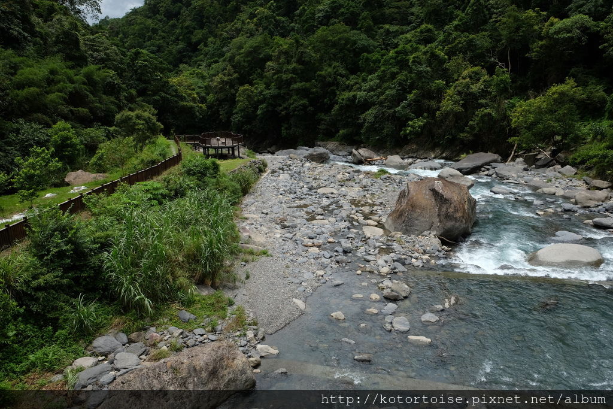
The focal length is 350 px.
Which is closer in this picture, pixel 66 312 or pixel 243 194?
pixel 66 312

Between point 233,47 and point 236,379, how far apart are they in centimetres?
5306

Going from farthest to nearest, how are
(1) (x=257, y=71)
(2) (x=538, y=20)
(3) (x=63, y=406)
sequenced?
(1) (x=257, y=71) → (2) (x=538, y=20) → (3) (x=63, y=406)

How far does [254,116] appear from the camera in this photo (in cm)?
4681

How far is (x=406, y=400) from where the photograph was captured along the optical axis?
6.33m

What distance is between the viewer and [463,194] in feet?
46.1

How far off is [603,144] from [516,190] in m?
5.29

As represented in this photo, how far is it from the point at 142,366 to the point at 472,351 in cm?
654

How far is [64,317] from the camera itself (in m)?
7.32

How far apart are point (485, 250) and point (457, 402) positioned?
7.37 metres

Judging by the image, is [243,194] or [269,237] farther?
[243,194]

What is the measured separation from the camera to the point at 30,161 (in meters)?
12.0

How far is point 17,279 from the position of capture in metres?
6.84

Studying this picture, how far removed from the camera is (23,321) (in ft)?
22.5

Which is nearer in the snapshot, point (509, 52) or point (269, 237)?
point (269, 237)

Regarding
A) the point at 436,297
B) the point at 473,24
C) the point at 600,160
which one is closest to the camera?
the point at 436,297

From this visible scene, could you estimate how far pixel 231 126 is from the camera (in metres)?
50.1

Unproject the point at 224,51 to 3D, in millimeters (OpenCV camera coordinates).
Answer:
(-13846, -25968, 59812)

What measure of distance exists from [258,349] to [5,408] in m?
4.23

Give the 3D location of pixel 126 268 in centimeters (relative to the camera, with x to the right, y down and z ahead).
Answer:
(-429, 153, 841)

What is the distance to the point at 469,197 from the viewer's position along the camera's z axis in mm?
14242

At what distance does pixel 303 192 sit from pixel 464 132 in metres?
16.3

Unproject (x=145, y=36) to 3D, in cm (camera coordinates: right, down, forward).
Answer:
(-3402, -3535, 7444)
